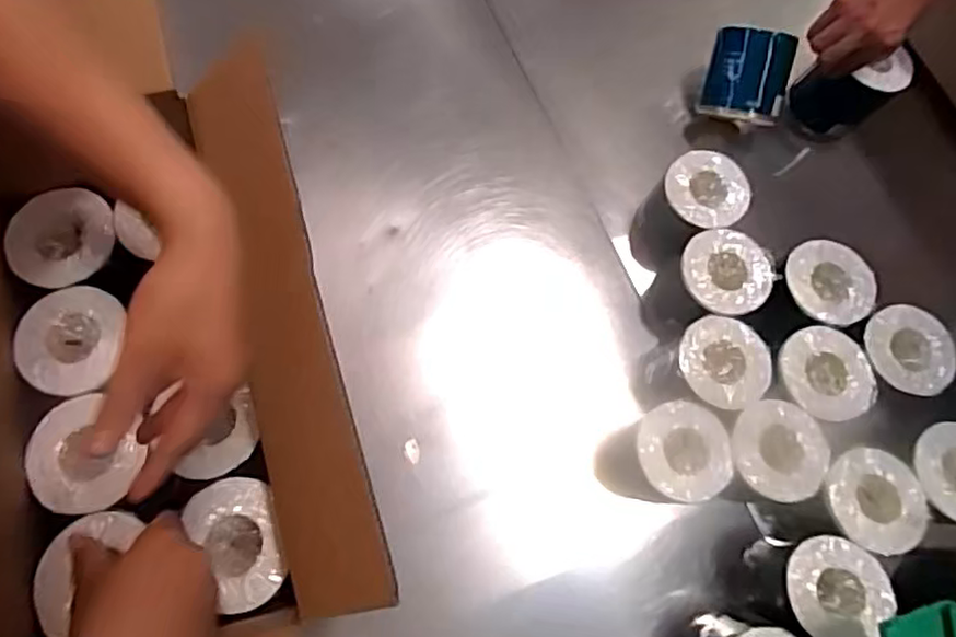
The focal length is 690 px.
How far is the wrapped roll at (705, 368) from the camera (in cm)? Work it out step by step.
Opposite edges: (638, 364), (773, 363)
Real size ≈ 14.9 cm
Size in the image = √((773 - 638)² + (364 - 363)²) = 135 px
Depth = focal length · real size / size in the image = 690 · 14.9 / 135 = 76.2 cm
